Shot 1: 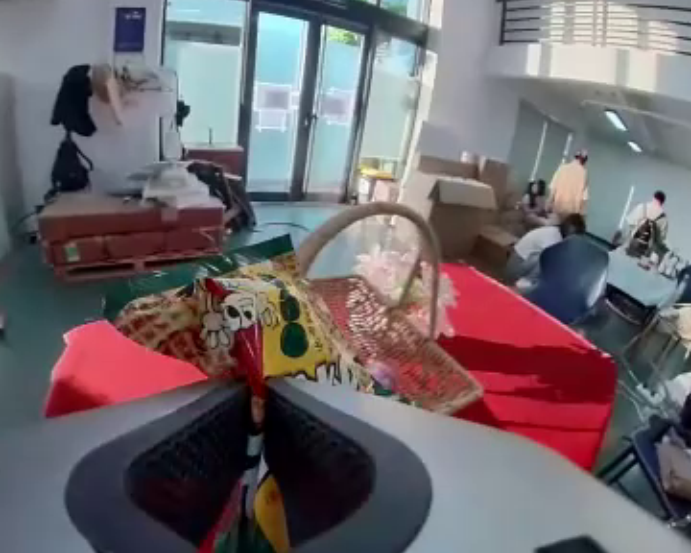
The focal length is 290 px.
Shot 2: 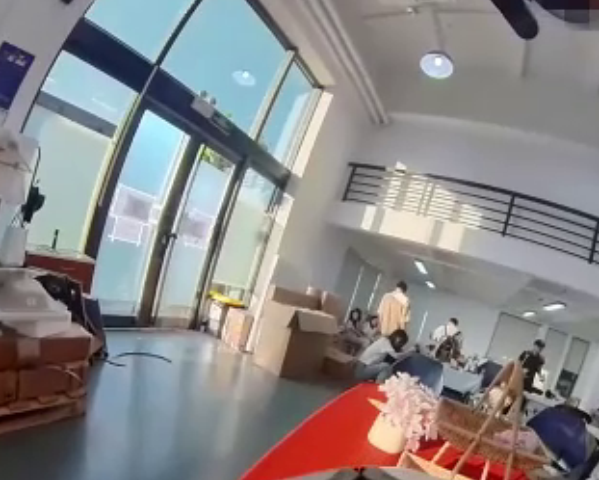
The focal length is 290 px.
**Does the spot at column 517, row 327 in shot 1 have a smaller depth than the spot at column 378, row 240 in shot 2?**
Yes

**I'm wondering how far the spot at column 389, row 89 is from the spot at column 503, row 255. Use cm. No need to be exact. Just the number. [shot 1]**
253

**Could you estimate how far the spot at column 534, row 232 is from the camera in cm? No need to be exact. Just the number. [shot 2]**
385

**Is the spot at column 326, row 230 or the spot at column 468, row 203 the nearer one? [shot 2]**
spot at column 468, row 203

